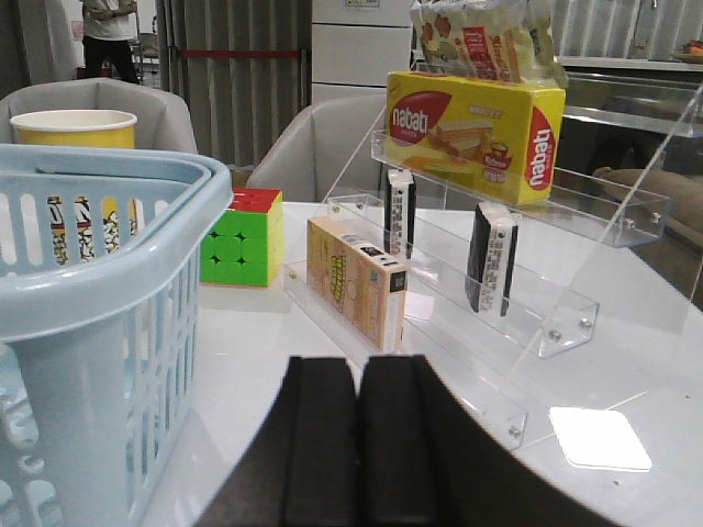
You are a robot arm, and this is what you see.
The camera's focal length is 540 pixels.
ok so the point at (42, 192) and the yellow wafer box seen at (471, 131), which one is further away from the camera in this shot Answer: The yellow wafer box seen at (471, 131)
ok so the colour cube seen at (242, 235) and the point at (553, 413), which one is further away from the camera in this shot Answer: The colour cube seen at (242, 235)
ok so the point at (299, 337) and the point at (88, 362), which one is further away from the camera in this shot Answer: The point at (299, 337)
ok so the point at (645, 470) and the point at (152, 408), which one is further away from the camera in this shot Answer: The point at (645, 470)
For this image, determine the depth of the point at (638, 376). (Unit: cm) No need to be exact. Spell it out. Answer: Forty-eight centimetres
What distance separates the colour cube seen at (242, 235) from the point at (553, 413), in cm? No need to be exact. Spell it out. Answer: Thirty-five centimetres
Between the point at (42, 192) and the yellow wafer box seen at (471, 131), how far is it, in cm? No need to be exact. Spell it out. Answer: Thirty-four centimetres
how far between the point at (299, 337) and the point at (645, 470)
(Unit: cm) No need to be exact. Spell it out. Answer: Thirty centimetres
